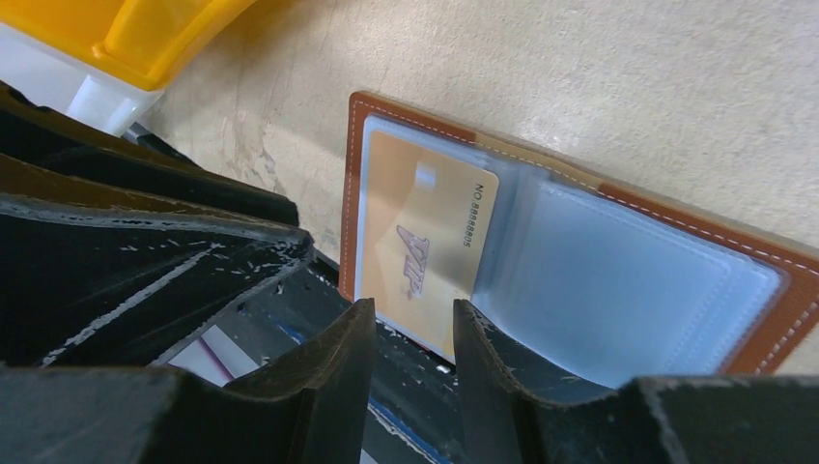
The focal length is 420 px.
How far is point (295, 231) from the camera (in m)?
0.139
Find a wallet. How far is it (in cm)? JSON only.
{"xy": [638, 287], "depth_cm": 12.1}
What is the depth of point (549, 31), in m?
0.116
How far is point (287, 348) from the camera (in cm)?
27.8
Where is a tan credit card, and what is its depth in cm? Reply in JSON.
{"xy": [431, 193], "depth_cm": 15.2}
